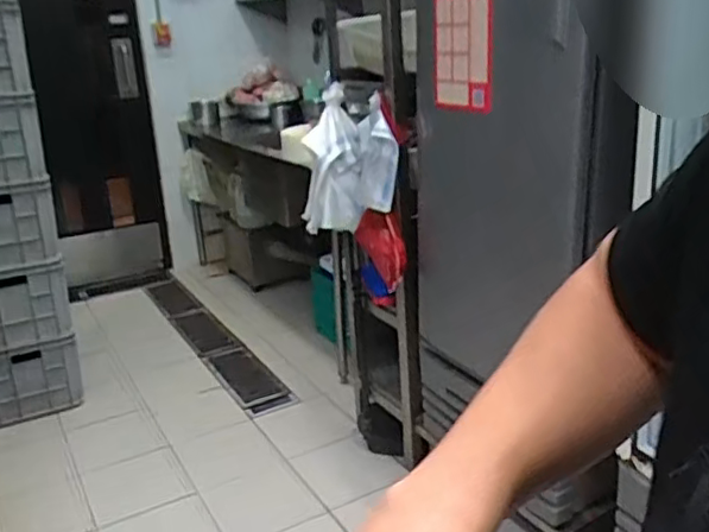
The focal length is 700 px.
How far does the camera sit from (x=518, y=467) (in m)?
0.370

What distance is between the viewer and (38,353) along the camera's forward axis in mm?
2545

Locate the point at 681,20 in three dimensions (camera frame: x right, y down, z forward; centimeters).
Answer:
(52.5, -39.4, 112.9)

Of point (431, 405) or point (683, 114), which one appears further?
point (431, 405)

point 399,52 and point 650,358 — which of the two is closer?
point 650,358

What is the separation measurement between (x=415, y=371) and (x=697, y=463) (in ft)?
6.163

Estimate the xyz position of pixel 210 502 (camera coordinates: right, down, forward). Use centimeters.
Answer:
(-44.3, 73.0, 216.6)

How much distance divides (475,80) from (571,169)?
0.822 metres

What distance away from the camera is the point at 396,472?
2274 mm

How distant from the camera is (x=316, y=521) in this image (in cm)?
205.9

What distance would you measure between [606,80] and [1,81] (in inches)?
69.64

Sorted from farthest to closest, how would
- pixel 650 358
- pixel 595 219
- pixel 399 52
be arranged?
pixel 399 52 → pixel 595 219 → pixel 650 358

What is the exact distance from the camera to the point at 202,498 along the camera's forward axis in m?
2.186

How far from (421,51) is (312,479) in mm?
1364

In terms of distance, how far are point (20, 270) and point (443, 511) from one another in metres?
2.401

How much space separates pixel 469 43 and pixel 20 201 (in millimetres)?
1673

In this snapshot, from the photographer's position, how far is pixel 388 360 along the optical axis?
7.797 ft

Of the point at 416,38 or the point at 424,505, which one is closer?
the point at 424,505

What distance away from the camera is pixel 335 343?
296.5 centimetres

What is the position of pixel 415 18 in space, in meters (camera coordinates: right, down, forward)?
(0.151, -0.617, 1.750)

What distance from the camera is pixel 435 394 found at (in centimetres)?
200.1

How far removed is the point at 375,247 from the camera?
1.928 meters

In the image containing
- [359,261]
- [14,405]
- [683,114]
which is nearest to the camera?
[683,114]
